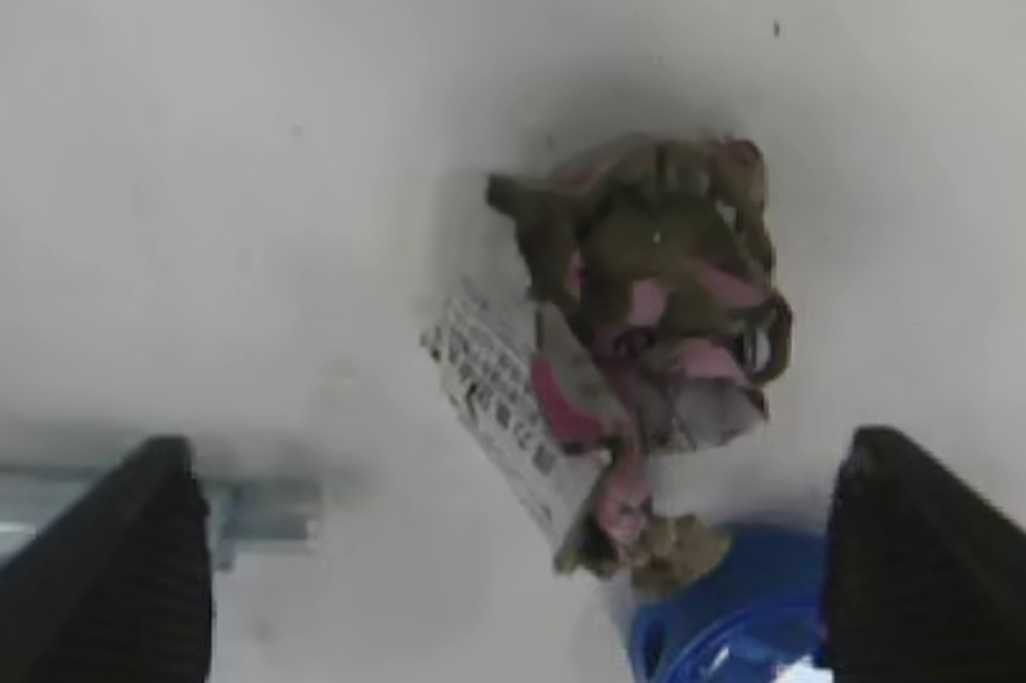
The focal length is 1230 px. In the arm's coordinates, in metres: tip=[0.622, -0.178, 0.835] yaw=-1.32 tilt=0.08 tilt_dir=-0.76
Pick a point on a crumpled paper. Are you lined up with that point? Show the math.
Crumpled paper: pixel (649, 323)
Going straight down, the gripper lands at: (495, 357)
Offset right in the picture ≈ 0.018 m
Offset up in the picture ≈ 0.004 m
Picture right, in the arm's axes = (cos(yaw), sin(yaw)) = (cos(-1.32), sin(-1.32)) = (0.248, -0.969)
Picture up, in the arm's axes = (-sin(yaw), cos(yaw)) = (0.969, 0.248)
Move = offset right · picture right + offset up · picture up = 0.018 · (0.248, -0.969) + 0.004 · (0.969, 0.248) = (0.008, -0.016) m
New position = tip + move = (0.622, -0.178) + (0.008, -0.016) = (0.630, -0.194) m
Length of the move = √(0.008² + (-0.016)²) = 0.018 m
Lined up (within 0.02 m)? 0.018 < 0.02, so yes
